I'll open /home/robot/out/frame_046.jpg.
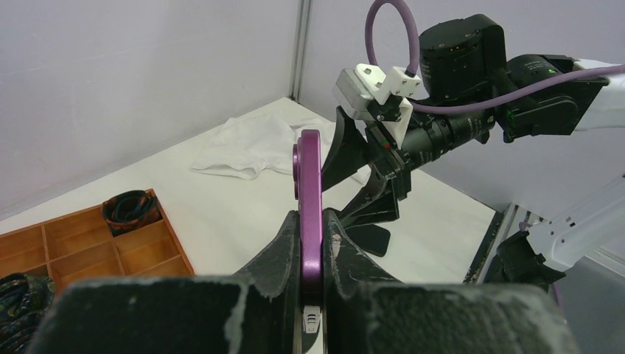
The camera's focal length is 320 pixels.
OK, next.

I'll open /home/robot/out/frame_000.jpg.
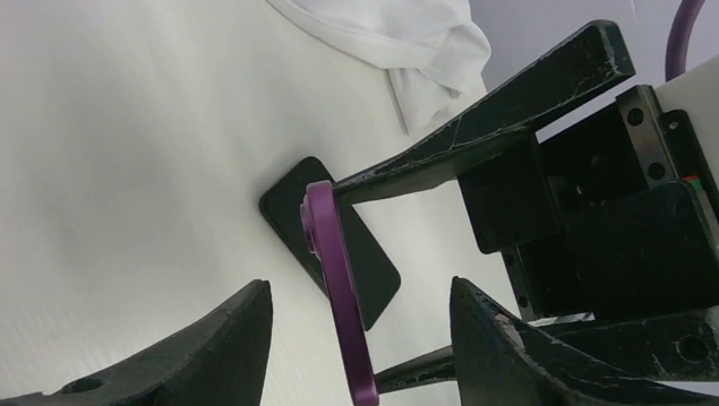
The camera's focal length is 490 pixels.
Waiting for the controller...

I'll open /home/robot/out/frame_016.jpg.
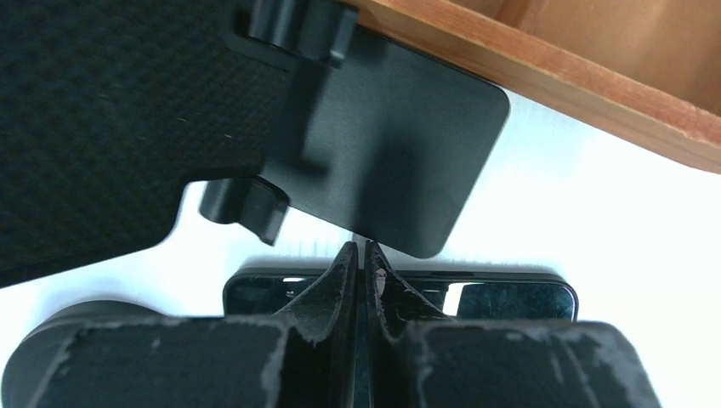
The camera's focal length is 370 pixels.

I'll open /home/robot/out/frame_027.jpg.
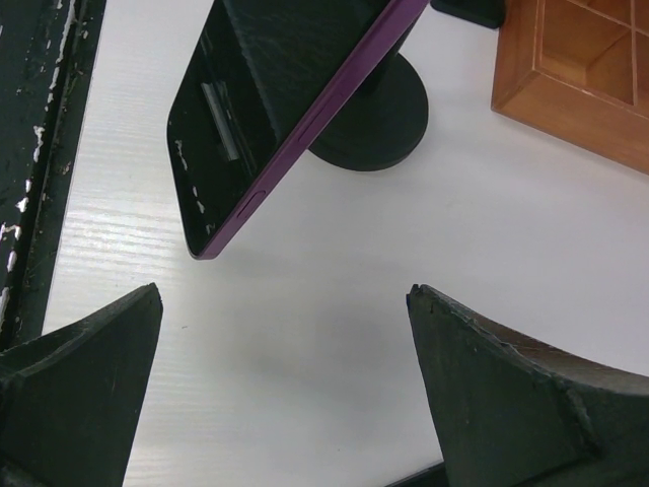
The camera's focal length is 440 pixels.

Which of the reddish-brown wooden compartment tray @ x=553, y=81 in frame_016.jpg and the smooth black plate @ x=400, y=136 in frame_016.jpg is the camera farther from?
smooth black plate
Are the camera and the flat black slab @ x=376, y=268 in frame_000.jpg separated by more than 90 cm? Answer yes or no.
No.
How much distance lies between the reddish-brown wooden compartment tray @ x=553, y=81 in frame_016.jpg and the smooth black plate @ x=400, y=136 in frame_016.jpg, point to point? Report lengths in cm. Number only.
5.4
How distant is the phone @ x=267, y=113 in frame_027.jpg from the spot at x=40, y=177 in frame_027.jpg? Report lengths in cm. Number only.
19.9
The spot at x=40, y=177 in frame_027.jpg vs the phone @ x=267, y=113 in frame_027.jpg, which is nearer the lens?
phone @ x=267, y=113 in frame_027.jpg
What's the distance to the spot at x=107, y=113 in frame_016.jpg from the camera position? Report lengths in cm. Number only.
6.2
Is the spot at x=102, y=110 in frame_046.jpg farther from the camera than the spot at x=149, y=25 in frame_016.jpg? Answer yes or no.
Yes.
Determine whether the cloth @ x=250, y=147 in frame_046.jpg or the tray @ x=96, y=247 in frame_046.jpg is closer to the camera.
tray
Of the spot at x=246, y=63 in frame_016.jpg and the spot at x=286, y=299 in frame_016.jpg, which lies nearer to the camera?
spot at x=246, y=63 in frame_016.jpg
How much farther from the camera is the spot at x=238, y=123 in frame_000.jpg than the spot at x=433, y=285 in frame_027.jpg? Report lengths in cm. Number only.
7.8
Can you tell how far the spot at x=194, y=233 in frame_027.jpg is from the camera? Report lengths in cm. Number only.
16.4
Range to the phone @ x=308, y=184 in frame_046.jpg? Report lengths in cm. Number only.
11.6
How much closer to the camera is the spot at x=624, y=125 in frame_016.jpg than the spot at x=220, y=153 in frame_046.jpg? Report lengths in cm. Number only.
66.6
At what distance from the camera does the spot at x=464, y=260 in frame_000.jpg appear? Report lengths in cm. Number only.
52.0
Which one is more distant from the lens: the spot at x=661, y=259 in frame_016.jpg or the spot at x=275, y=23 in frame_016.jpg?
spot at x=661, y=259 in frame_016.jpg
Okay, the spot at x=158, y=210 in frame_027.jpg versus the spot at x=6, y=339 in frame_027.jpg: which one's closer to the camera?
spot at x=6, y=339 in frame_027.jpg
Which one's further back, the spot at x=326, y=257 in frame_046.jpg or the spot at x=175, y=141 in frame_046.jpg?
spot at x=175, y=141 in frame_046.jpg
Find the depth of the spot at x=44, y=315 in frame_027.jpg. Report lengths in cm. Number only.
22.5
